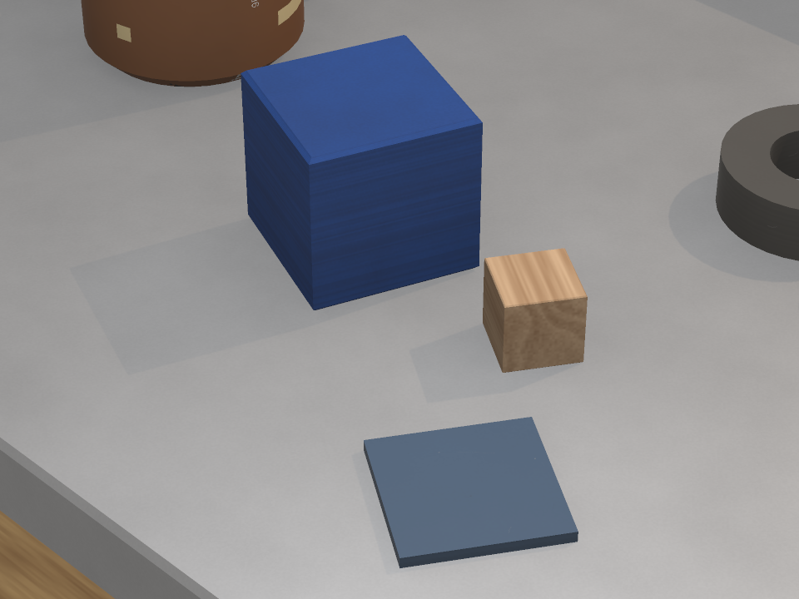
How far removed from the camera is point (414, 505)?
59.6 cm

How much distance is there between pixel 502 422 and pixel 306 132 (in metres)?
0.103

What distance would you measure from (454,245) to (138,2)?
153 mm

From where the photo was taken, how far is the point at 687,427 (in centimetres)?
62.7

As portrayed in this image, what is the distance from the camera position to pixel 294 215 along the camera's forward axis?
2.175 feet

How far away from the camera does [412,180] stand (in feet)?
2.153

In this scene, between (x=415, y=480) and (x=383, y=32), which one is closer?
(x=415, y=480)

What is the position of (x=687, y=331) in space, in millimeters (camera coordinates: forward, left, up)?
(663, -86, -10)

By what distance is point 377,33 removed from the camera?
80.3cm

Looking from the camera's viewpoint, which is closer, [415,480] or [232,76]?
[415,480]

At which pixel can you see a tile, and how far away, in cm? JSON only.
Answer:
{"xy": [468, 492], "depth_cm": 60.0}

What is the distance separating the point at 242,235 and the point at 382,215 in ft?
0.205

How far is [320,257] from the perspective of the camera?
2.160 feet

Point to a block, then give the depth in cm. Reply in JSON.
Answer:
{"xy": [362, 170], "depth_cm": 64.6}

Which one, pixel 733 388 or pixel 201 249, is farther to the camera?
pixel 201 249

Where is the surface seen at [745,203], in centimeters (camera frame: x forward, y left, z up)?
(69.2, -10.8, 3.0)

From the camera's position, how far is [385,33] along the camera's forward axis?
0.803 metres

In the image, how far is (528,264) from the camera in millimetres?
648

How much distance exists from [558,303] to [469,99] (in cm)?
15.1
